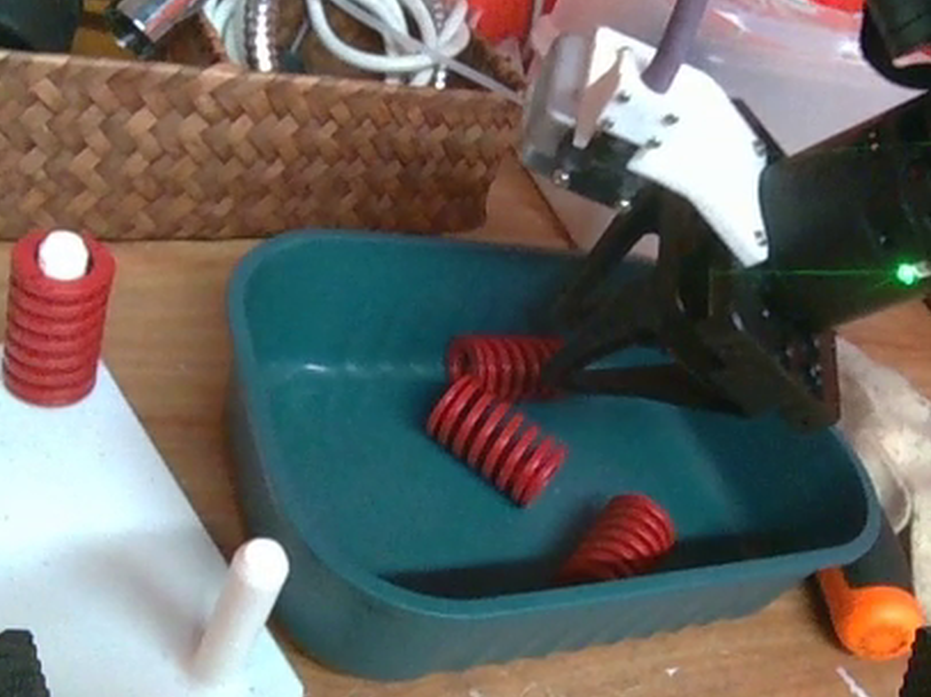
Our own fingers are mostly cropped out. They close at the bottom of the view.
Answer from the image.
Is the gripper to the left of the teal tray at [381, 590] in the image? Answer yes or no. no
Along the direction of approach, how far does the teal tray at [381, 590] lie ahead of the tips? 11.2 cm
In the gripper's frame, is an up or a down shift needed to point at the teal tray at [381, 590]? down
